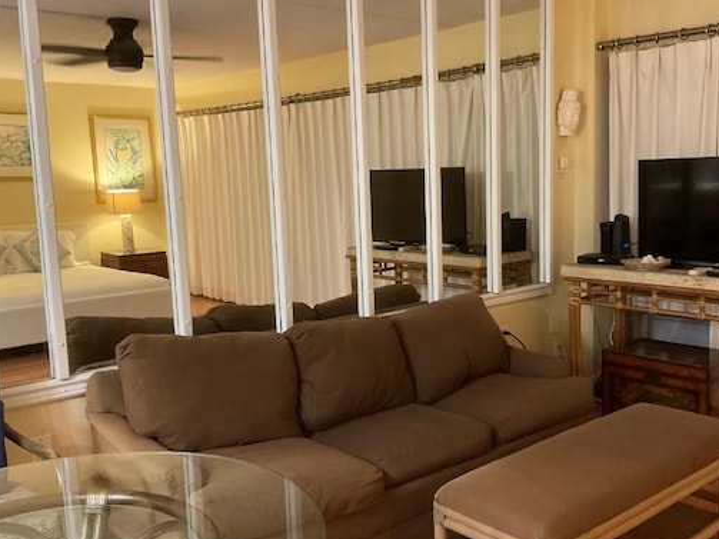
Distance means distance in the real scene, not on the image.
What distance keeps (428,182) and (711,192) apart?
1.53 m

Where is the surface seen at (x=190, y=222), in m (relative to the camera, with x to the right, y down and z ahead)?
(-0.77, -0.22, 3.40)

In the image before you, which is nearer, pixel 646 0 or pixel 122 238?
pixel 122 238

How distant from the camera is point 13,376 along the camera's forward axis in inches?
115

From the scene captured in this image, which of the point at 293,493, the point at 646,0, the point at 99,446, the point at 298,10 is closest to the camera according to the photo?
the point at 293,493

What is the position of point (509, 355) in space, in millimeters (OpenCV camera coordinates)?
(775, 443, 3777)

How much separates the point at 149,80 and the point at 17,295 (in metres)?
1.04

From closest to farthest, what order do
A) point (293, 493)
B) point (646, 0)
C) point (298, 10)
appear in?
point (293, 493) < point (298, 10) < point (646, 0)

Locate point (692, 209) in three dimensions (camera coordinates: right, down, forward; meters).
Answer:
(1.84, -0.33, 4.02)

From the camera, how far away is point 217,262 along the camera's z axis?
11.5ft

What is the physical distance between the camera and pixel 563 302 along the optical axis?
15.6 feet

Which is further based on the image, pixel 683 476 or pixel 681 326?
pixel 681 326

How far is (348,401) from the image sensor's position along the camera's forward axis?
3.05 m

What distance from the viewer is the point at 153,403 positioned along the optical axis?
8.82ft

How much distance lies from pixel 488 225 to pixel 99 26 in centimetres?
240

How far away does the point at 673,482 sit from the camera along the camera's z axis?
243cm

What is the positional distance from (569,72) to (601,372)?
6.25 feet

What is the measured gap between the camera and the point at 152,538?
208cm

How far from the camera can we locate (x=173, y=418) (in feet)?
8.79

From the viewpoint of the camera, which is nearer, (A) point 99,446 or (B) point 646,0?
(A) point 99,446

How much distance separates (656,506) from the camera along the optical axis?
7.77ft

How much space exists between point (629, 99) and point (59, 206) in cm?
331

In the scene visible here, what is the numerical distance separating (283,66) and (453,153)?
1.29 meters
